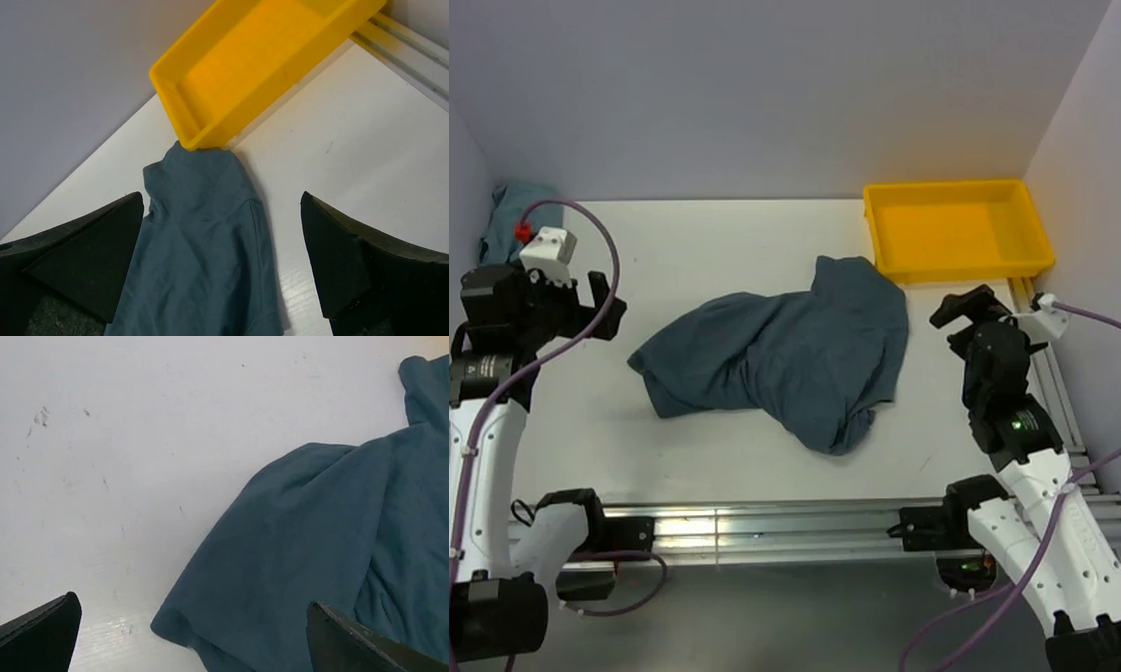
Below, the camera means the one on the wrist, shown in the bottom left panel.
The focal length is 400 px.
> Which way should I jog the tool to line it up with the shirt seen at (x=191, y=609), left or right?
Left.
> Would the hand remain short of the shirt seen at (x=191, y=609) following a 300 millimeters forward move along its axis? Reply YES or NO.
NO.
